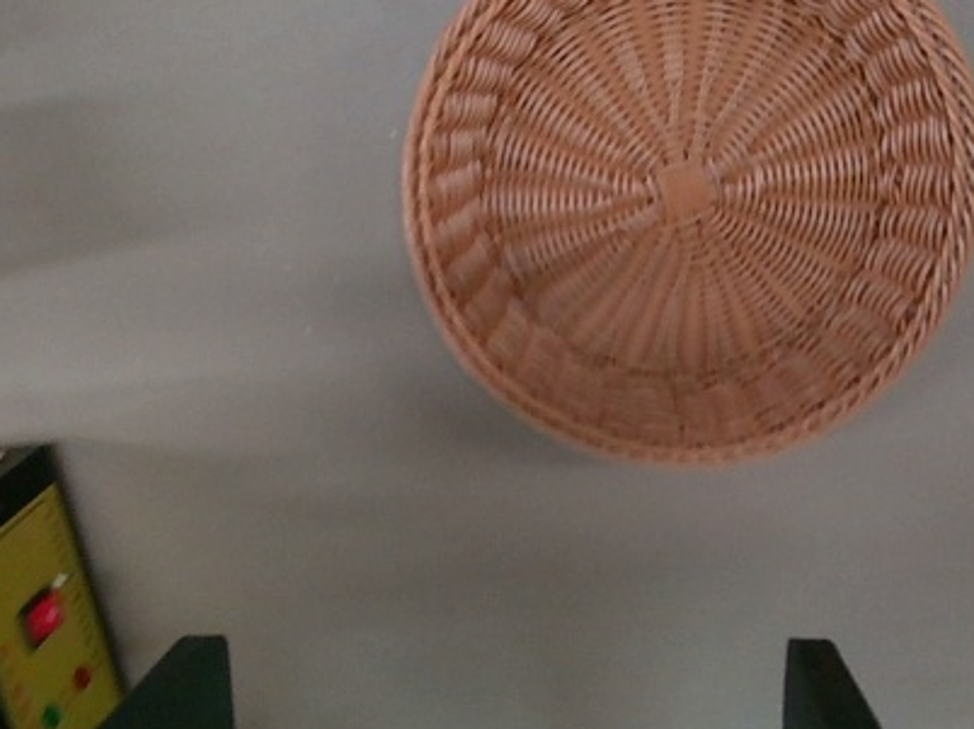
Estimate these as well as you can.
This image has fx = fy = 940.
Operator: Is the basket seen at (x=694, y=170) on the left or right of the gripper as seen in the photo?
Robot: Right, I think.
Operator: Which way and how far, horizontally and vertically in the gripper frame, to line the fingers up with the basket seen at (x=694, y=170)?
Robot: It's 7.3 cm right and 9.1 cm up in the gripper's frame.
